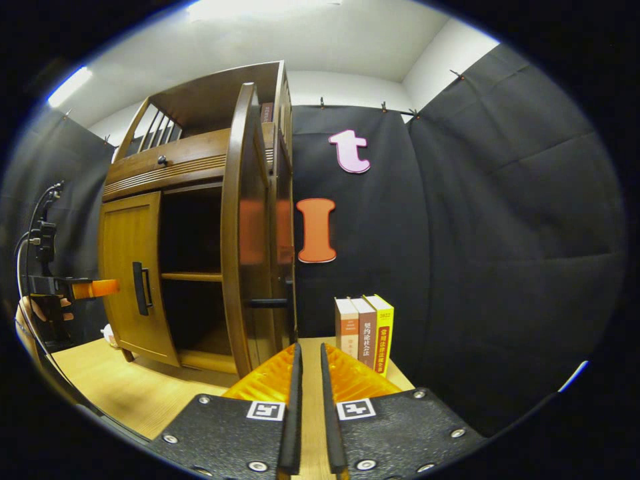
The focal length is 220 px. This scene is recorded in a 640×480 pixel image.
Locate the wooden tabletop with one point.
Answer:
(139, 393)

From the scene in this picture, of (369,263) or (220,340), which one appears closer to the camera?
(220,340)

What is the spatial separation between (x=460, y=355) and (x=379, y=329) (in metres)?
0.621

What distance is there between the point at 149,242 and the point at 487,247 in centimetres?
109.8

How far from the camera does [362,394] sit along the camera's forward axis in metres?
0.069

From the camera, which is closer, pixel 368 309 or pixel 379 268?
pixel 368 309

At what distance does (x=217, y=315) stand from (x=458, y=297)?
105.2 cm

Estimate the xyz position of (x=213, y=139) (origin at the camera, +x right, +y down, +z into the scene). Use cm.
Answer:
(-25.3, -28.2, 41.8)

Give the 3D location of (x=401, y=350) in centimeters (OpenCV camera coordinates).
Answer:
(43.2, 64.3, 91.5)

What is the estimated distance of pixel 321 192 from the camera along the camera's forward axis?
100.1cm

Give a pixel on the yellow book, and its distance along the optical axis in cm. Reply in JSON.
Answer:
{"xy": [383, 331], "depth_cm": 46.4}

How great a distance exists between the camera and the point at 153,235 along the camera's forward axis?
40.3 cm

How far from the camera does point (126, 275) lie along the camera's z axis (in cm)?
39.3

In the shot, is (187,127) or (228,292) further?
(187,127)

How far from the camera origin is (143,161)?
40.7cm

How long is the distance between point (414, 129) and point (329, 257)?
101.5 cm

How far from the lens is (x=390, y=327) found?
0.467m

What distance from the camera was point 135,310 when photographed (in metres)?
0.391

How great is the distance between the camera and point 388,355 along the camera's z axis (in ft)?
1.535
